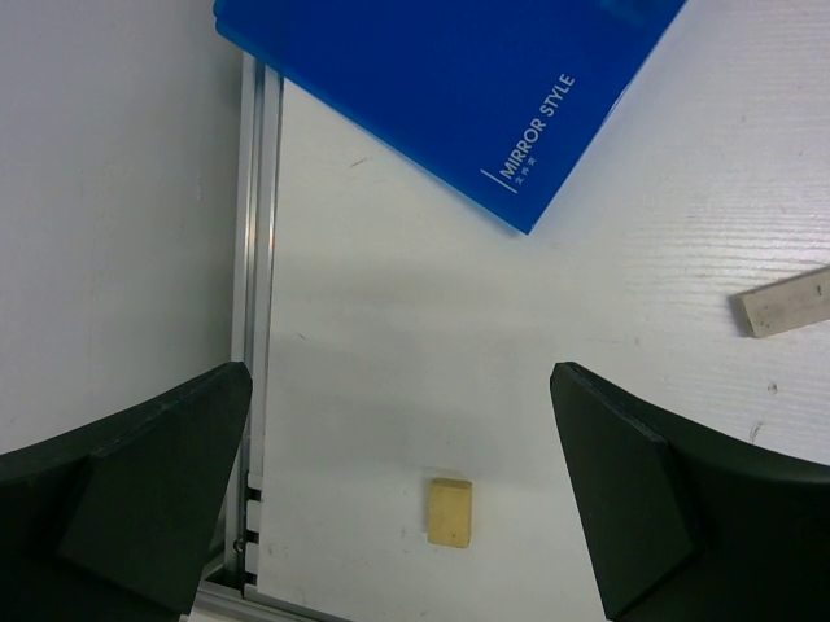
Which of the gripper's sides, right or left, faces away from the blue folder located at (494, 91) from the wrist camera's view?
Left
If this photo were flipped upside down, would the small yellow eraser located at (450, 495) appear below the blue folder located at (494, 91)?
No
